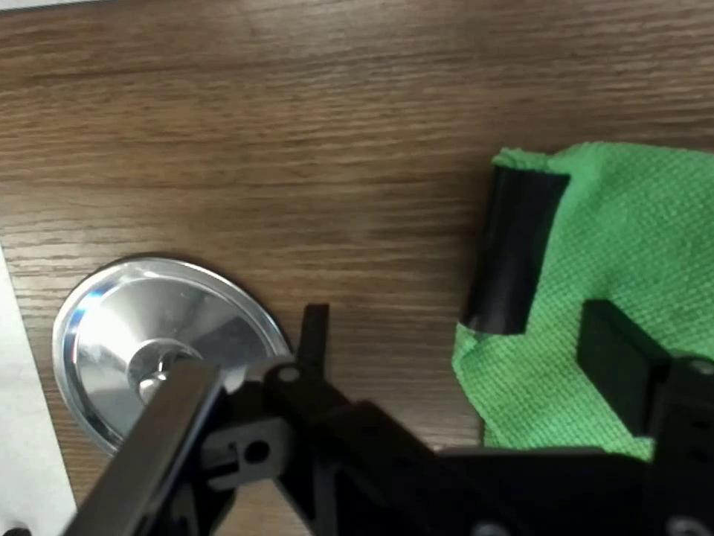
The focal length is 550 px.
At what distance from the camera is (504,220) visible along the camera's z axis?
0.548 feet

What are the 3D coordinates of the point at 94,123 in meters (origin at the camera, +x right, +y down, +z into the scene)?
(-0.095, -0.053, 0.200)

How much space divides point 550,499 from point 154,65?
18.0 centimetres

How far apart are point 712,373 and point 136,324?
194 mm

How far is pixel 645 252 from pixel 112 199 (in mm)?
186

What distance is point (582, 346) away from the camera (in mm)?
165

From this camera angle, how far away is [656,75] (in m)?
0.16

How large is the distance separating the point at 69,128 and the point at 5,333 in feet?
4.02

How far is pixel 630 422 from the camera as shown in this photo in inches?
5.31

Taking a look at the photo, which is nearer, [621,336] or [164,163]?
[621,336]

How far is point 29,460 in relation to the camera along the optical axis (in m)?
1.33

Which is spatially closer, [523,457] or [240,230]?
[523,457]

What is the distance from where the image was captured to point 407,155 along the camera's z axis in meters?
0.18

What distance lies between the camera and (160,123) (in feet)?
0.64

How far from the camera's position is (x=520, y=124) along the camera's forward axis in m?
0.17

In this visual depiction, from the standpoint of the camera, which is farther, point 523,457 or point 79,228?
point 79,228

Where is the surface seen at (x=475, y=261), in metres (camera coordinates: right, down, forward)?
(0.042, -0.002, 0.191)
